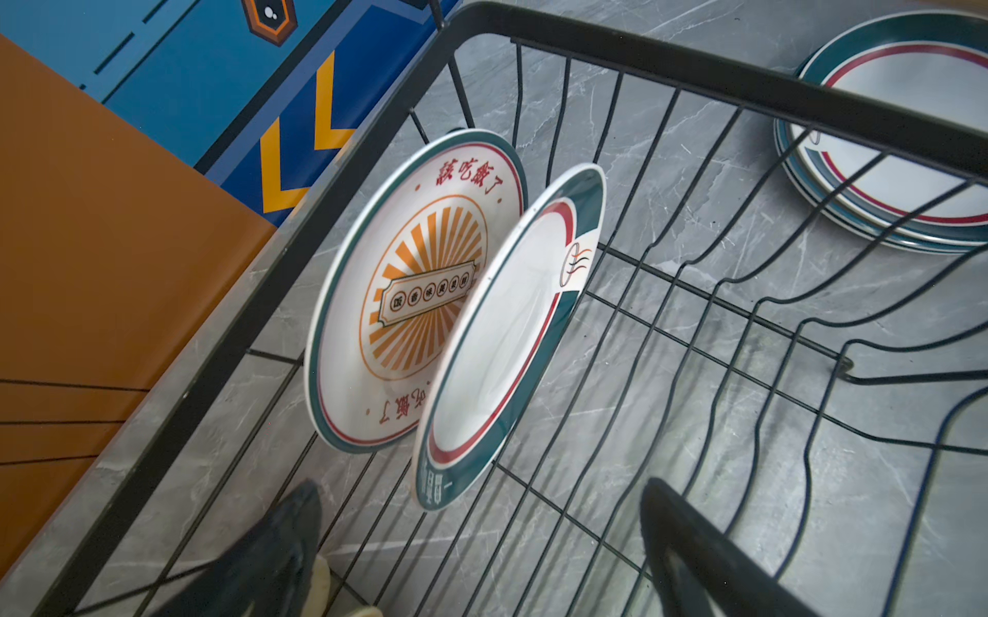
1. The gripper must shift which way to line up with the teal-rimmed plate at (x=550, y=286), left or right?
Right.
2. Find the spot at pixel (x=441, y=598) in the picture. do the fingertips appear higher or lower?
Higher.
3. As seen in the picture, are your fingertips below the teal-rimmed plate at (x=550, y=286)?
Yes.
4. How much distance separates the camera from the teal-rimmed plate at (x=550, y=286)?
0.231 m.
